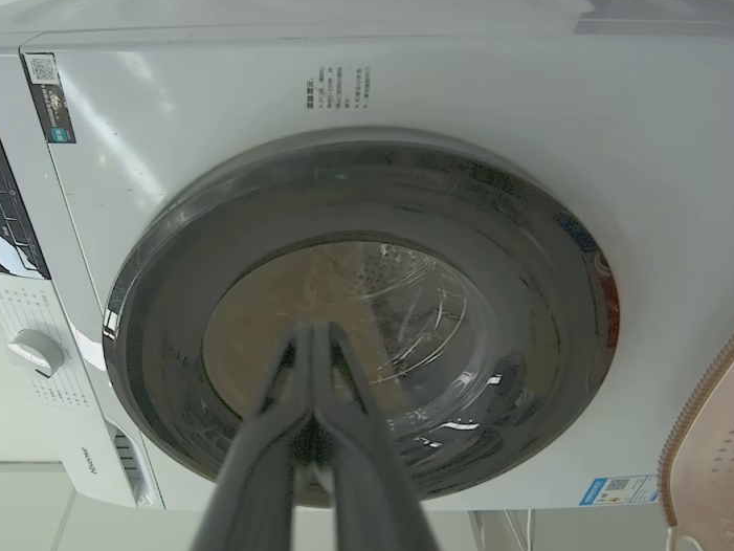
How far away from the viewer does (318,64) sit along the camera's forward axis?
0.377 m

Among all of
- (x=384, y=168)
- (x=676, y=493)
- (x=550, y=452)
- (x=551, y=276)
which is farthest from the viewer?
(x=550, y=452)

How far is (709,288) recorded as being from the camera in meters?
0.536

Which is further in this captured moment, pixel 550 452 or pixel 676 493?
pixel 550 452

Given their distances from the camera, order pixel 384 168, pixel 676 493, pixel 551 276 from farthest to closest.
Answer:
pixel 676 493
pixel 551 276
pixel 384 168

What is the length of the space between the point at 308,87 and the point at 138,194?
166 millimetres

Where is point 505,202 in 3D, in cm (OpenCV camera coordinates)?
(10.2, -5.4, 40.7)

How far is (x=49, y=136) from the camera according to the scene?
0.387m

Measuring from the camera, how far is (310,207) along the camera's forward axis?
40.1 centimetres

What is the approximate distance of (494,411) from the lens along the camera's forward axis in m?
0.577

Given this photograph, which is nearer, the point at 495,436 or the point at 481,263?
the point at 481,263

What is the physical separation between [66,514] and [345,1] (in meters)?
1.552

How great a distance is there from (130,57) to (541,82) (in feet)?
0.981

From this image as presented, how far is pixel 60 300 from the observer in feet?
1.566

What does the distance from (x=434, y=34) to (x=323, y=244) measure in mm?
176

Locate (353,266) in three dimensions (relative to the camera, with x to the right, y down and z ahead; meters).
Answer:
(-0.015, -0.009, 0.515)

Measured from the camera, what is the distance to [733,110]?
1.428 ft

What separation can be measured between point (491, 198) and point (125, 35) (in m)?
0.296

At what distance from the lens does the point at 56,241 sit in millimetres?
440

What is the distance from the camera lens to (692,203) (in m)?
0.479

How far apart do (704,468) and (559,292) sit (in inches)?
11.41

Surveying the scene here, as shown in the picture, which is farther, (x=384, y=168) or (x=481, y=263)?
(x=481, y=263)

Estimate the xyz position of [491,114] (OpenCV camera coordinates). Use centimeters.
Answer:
(9.2, -12.2, 41.3)
